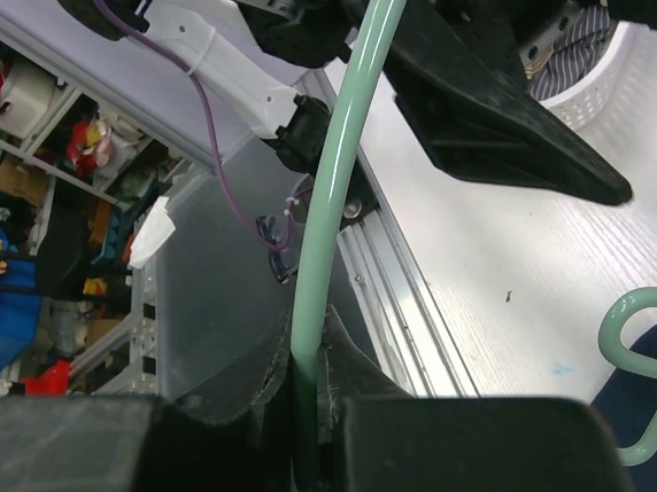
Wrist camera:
(1) If I'm looking through this camera, how far away is pixel <22, 26>?
A: 66 cm
B: 136 cm
Solution: A
(2) Give the depth of pixel <255, 274> relative to the camera.
A: 46 cm
B: 19 cm
C: 29 cm
D: 72 cm
Solution: D
(3) how much farther is pixel <205, 142> compared to pixel <508, 198>
A: 22 cm
B: 67 cm
C: 38 cm
Solution: C
(4) Give an estimate of the distance between pixel <15, 40> and pixel <443, 135>.
A: 74 cm
B: 34 cm
C: 157 cm
D: 16 cm
Solution: A
